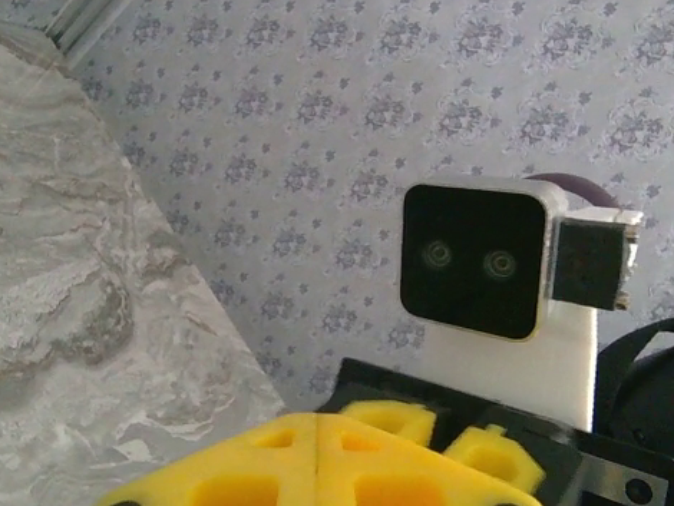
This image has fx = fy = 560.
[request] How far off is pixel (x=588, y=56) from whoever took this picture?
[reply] About 57.8 cm.
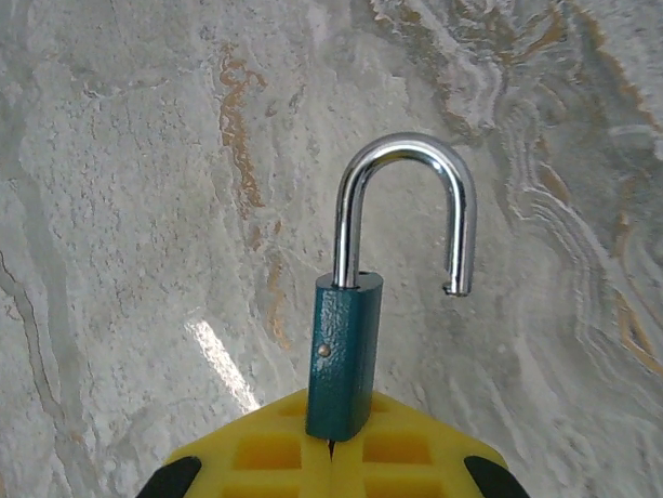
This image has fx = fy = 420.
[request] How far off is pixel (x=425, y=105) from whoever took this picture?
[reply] About 15.3 cm.
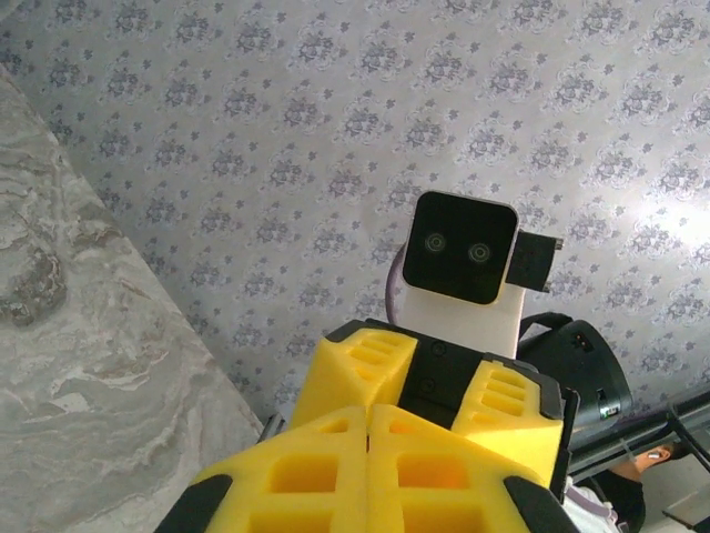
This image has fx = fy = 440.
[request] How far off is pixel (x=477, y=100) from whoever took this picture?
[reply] About 58.8 cm.
